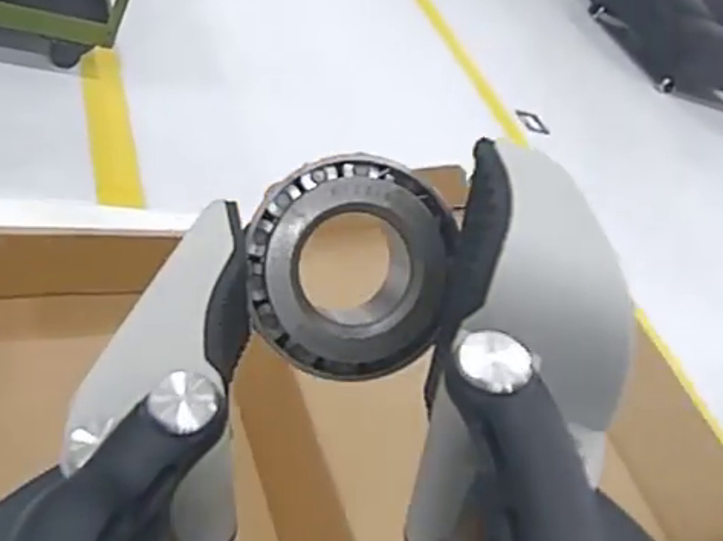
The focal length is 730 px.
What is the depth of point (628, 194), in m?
2.323
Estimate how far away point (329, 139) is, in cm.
182.3
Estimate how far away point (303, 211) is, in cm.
12.0
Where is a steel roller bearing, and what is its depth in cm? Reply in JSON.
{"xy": [375, 338], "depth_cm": 11.9}
